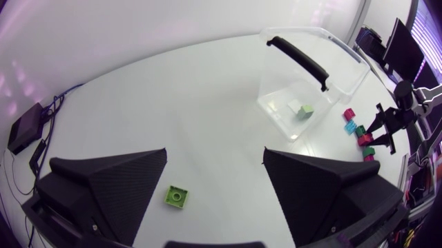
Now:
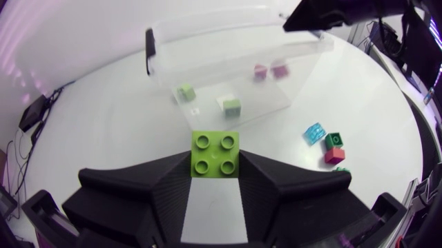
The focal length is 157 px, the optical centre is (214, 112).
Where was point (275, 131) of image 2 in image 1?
[330, 128]
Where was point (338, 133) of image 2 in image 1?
[362, 126]
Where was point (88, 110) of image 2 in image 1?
[130, 123]
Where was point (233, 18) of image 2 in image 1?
[303, 37]
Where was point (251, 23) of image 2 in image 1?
[309, 42]
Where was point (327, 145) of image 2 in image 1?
[357, 133]
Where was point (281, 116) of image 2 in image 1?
[329, 116]
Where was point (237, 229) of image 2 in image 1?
hidden
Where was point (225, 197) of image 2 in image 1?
hidden
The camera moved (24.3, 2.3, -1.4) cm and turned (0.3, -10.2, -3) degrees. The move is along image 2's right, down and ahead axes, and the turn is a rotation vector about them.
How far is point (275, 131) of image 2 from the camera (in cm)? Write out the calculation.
In image 1: (330, 128)
Lens distortion: too large to triangulate
Estimated depth ≈ 28.8 cm
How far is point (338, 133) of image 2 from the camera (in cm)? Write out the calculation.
In image 1: (362, 126)
Lens distortion: too large to triangulate
Estimated depth ≈ 24.7 cm
